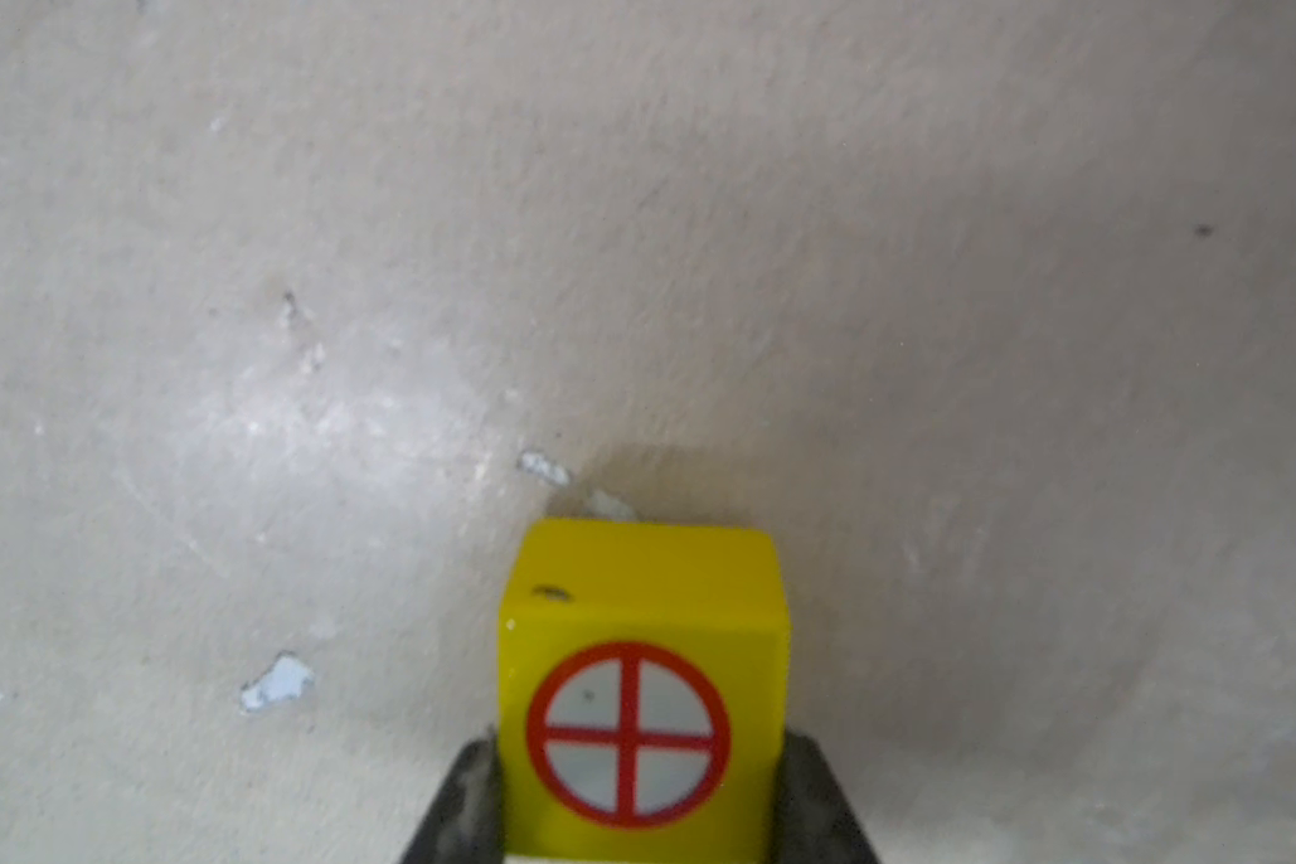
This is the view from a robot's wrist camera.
breadth of the yellow cube (inches): 1
